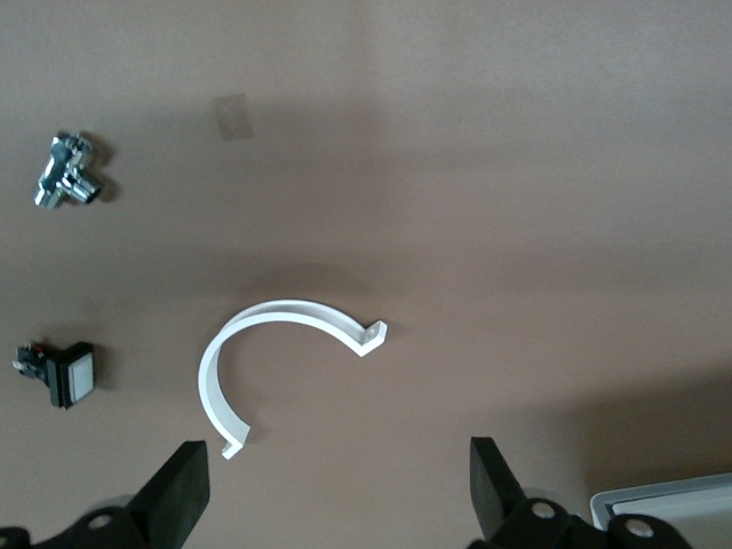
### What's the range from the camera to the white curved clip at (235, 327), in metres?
~0.354m

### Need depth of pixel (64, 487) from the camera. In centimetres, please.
~46.6cm

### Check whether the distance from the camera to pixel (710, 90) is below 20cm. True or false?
false

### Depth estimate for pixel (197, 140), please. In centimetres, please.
~31.4cm

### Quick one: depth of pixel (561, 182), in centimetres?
~31.4cm

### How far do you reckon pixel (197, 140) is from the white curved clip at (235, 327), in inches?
~5.7in

